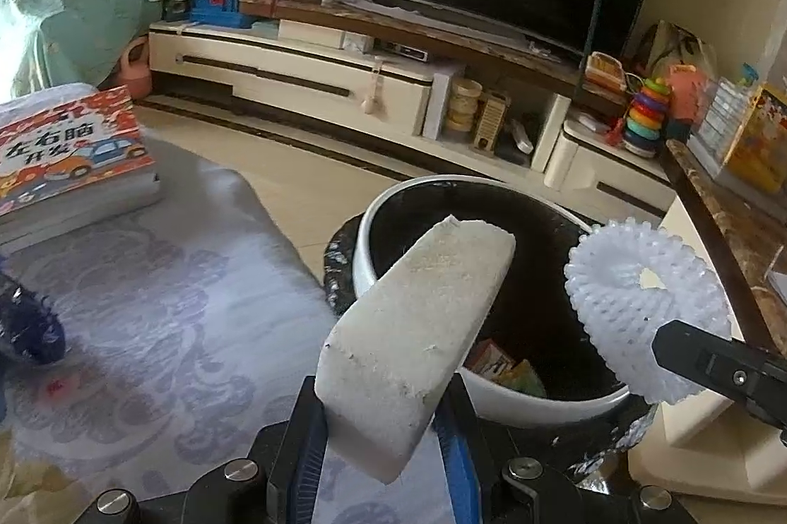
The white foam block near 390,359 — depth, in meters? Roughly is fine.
0.10 meters or so.
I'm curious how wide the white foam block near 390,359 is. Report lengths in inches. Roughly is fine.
Approximately 1 inch.
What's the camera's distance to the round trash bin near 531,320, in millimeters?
Approximately 321 millimeters.
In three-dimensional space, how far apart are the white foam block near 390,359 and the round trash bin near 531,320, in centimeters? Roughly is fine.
Close to 25 centimeters.
